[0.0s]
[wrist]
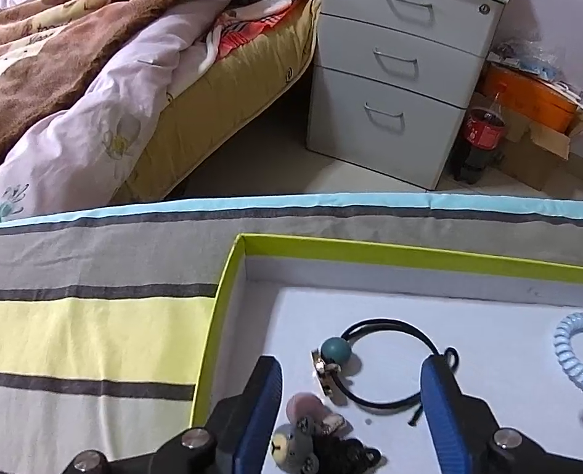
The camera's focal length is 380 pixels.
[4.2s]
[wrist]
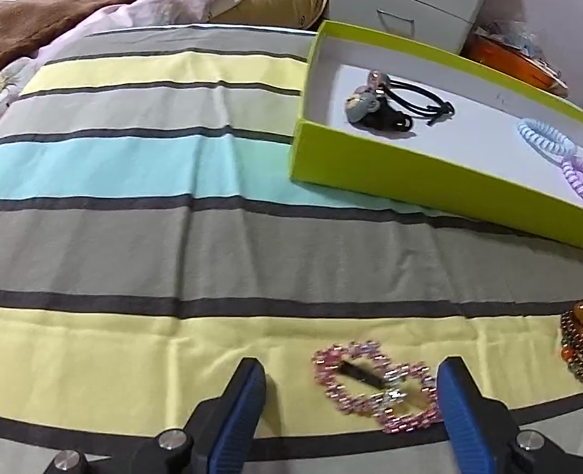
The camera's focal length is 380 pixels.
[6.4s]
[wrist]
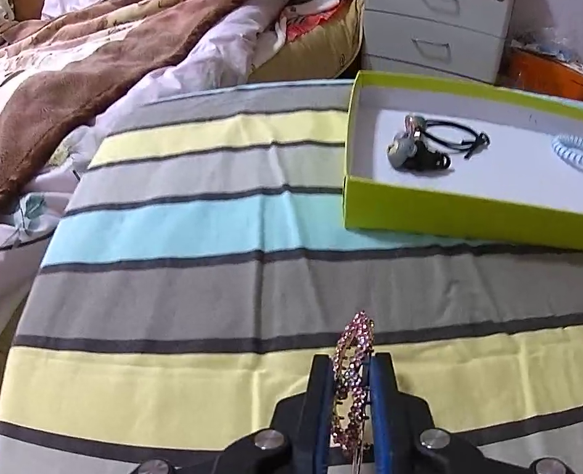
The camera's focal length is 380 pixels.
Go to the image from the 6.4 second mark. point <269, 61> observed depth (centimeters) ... 73.5
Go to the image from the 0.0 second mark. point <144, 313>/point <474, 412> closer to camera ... point <474, 412>
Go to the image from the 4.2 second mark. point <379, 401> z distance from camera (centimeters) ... 12.3
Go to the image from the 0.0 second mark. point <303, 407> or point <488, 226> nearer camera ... point <303, 407>
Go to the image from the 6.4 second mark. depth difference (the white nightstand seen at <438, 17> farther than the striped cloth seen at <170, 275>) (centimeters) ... 61.3
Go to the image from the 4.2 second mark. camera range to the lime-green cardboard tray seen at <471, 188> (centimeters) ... 16.9
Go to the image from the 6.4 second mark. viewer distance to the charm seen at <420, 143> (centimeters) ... 23.1
